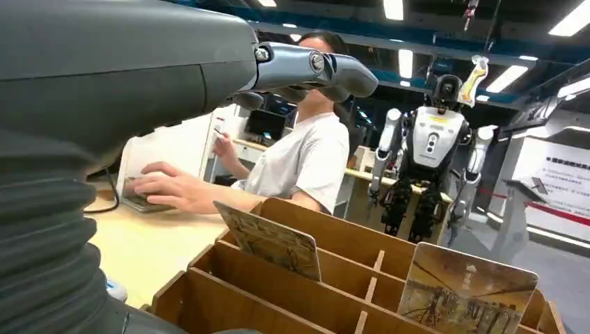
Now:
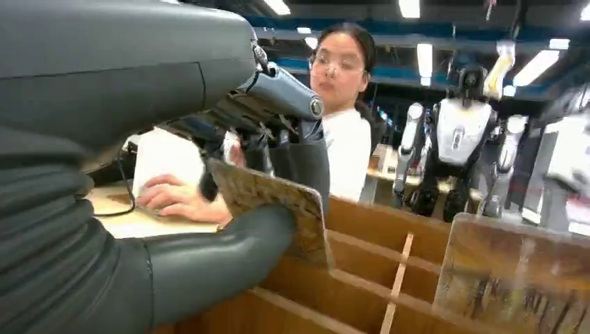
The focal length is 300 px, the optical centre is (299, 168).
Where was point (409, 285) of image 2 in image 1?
[379, 293]
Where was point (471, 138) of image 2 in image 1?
[444, 144]
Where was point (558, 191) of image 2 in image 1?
[519, 196]
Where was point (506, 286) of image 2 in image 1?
[453, 299]
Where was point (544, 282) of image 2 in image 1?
[481, 297]
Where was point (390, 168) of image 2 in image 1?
[367, 167]
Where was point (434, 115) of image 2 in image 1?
[411, 120]
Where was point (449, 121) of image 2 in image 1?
[424, 128]
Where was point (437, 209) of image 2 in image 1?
[410, 210]
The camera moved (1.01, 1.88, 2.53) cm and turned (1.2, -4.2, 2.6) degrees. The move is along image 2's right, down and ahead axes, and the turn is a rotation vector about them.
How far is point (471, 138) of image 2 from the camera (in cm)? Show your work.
In image 1: (444, 144)
Lens distortion: small
Corrected for the turn = (444, 144) rotated by (-1.2, 4.2, -2.6) degrees = (471, 142)
Disparity in y = 142 - 138 = 4 px, too small to triangulate
Estimated depth ≈ 161.6 cm
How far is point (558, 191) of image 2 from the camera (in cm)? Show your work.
In image 1: (519, 196)
Lens distortion: small
Corrected for the turn = (519, 196) rotated by (-1.2, 4.2, -2.6) degrees = (557, 193)
Disparity in y = 193 - 191 = 2 px, too small to triangulate
Estimated depth ≈ 235.0 cm
